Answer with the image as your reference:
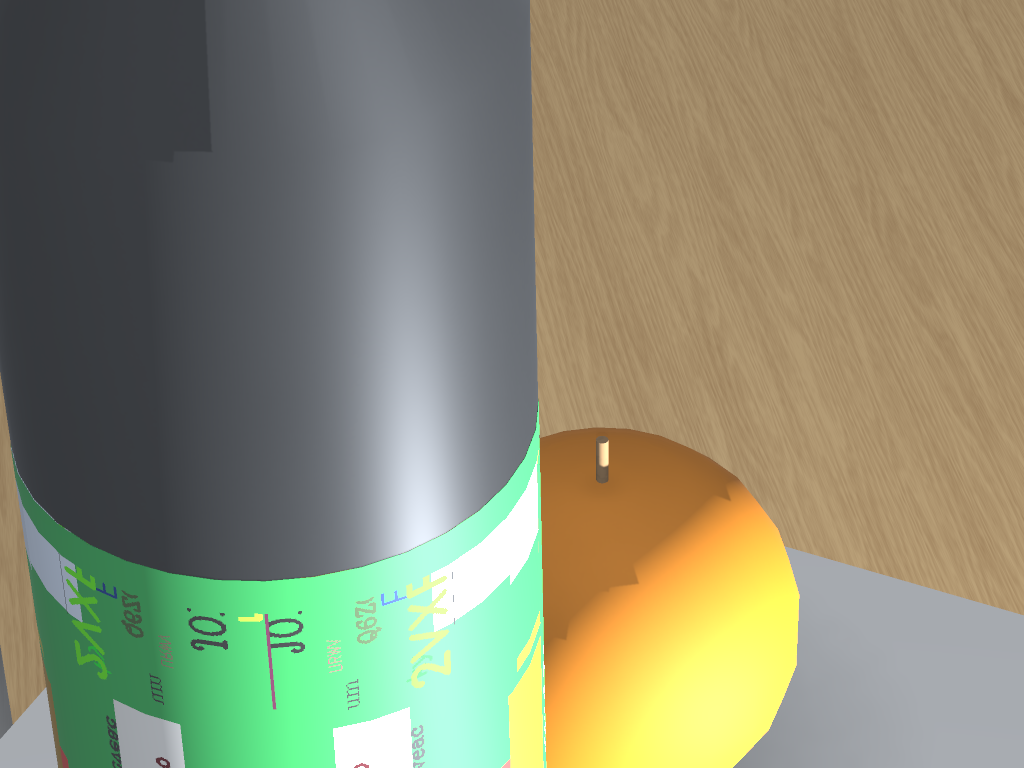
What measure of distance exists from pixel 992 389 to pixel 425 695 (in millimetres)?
2305

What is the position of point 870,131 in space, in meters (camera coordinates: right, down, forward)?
(0.351, -0.247, 3.122)

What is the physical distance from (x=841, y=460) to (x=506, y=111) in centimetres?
225.4

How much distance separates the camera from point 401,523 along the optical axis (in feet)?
1.635

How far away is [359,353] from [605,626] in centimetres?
16.4

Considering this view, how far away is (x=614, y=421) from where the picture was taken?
2.761m

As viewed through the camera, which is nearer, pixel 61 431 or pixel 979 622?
pixel 61 431

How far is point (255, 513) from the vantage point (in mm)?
489

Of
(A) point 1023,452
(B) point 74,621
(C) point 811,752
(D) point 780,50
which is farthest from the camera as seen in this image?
(D) point 780,50

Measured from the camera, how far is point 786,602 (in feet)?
2.128

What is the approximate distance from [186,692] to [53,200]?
0.092 metres

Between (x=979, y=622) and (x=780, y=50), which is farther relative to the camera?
(x=780, y=50)

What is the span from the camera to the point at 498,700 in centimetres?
53.9

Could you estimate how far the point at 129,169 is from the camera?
1.489 feet

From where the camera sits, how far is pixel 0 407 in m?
2.796

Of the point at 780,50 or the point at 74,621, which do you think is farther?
the point at 780,50

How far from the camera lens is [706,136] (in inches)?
122.89

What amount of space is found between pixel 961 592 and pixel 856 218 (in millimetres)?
540

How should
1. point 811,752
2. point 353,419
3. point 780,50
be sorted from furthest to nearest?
1. point 780,50
2. point 811,752
3. point 353,419

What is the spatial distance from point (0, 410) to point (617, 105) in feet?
2.409

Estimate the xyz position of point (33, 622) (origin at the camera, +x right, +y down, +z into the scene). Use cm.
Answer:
(-38.6, 19.2, 256.7)

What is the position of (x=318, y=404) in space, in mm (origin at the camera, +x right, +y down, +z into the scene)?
(-29, 3, 479)

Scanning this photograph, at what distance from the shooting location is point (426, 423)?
1.609ft
